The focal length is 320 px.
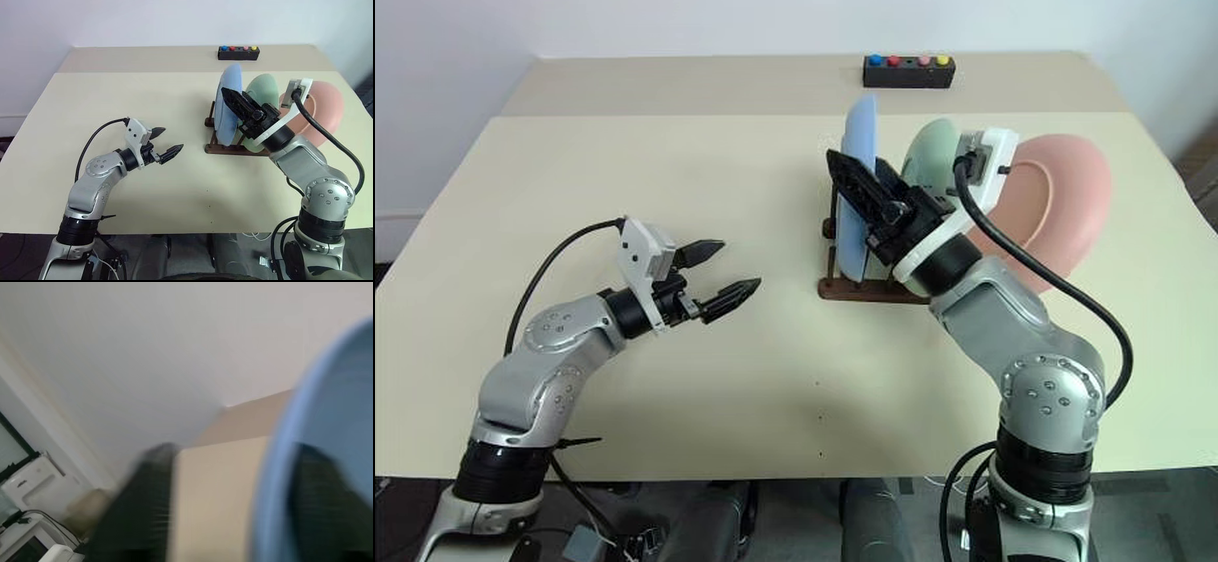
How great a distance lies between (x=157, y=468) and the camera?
78 mm

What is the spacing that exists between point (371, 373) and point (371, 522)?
0.087m

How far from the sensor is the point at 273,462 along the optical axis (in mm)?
76

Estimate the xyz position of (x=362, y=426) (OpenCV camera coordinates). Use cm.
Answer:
(7.4, 0.2, 13.1)

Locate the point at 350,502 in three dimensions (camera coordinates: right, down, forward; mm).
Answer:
(35, 17, 65)

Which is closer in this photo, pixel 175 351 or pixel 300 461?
pixel 300 461

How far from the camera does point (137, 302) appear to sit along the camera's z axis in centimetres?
84.9

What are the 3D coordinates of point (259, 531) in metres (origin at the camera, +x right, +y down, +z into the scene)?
(0.017, 0.026, 0.074)

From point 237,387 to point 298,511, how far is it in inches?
30.49

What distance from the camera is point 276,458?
7.7cm

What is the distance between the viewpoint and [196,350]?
0.832m

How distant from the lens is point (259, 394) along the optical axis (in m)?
0.804

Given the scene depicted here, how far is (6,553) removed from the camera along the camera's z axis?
1.161 meters

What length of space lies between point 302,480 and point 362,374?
7.9 centimetres

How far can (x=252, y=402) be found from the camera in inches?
32.66

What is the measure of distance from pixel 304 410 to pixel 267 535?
0.034 metres

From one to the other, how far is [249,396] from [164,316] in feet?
0.991

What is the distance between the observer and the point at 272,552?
72 millimetres

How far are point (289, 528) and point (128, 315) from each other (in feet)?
2.939
